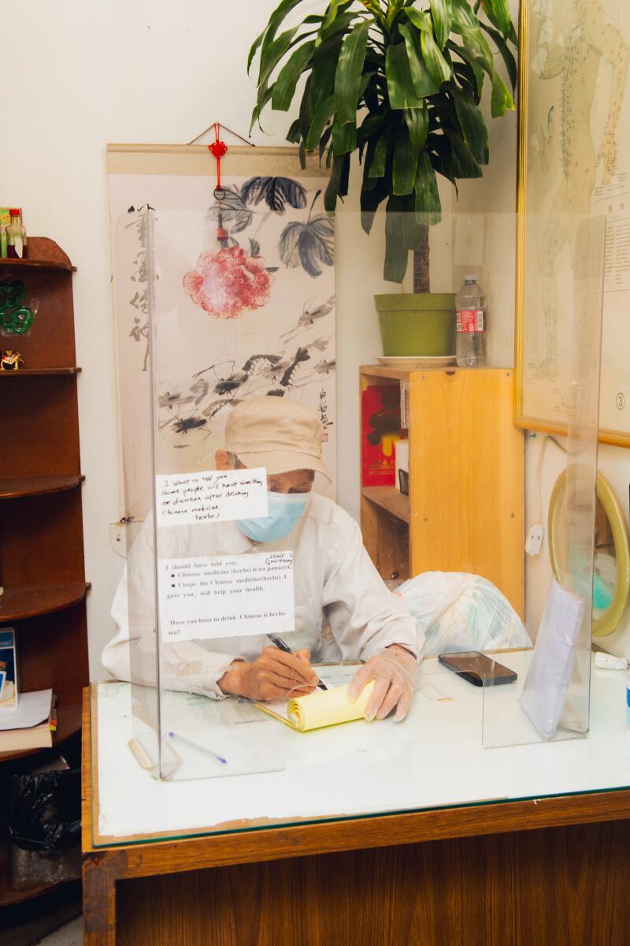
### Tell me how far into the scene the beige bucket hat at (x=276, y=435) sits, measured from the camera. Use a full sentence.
The beige bucket hat at (x=276, y=435) sits 2.86m from the camera.

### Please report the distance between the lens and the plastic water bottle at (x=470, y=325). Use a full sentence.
The range from the camera to the plastic water bottle at (x=470, y=325) is 3.19m.

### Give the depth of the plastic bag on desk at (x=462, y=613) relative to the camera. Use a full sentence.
The image puts the plastic bag on desk at (x=462, y=613) at a depth of 3.22m.

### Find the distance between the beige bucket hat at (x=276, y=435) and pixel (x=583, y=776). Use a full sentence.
A straight line from the beige bucket hat at (x=276, y=435) to pixel (x=583, y=776) would be 0.99m long.

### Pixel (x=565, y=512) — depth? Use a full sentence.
Pixel (x=565, y=512) sits 3.12m from the camera.

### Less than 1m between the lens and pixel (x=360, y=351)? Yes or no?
No

